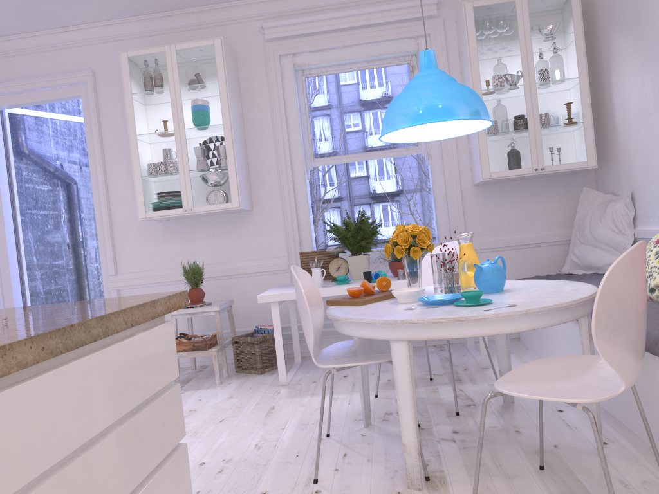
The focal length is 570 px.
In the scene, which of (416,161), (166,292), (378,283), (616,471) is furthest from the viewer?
(416,161)

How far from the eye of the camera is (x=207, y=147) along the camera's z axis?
4350 millimetres

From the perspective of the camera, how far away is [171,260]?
189 inches

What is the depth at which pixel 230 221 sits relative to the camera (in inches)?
187

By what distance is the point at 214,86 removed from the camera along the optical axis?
14.2 ft

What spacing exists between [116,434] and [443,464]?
59.7 inches

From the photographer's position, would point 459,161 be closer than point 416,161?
Yes

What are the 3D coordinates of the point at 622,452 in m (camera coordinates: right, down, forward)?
(1.13, 0.79, 2.20)

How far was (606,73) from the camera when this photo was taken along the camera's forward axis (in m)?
4.06

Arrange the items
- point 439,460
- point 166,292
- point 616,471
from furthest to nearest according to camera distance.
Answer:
point 439,460 > point 616,471 > point 166,292

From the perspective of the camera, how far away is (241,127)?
4.62m

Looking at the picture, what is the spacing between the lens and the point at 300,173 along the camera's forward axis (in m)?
4.72

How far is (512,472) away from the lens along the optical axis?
2.13m

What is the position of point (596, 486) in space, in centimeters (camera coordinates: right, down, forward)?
(91, 82, 195)

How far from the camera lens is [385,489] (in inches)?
82.9

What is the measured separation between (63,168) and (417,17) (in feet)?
12.0

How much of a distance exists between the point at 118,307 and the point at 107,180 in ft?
12.9

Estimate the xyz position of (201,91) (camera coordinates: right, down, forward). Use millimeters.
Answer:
(-971, -1182, 4340)

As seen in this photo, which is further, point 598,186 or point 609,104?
point 598,186

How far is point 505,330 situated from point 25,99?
4676 millimetres

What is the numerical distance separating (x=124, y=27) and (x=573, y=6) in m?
3.53

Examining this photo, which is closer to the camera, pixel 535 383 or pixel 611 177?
pixel 535 383

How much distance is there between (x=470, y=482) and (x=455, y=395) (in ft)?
2.55
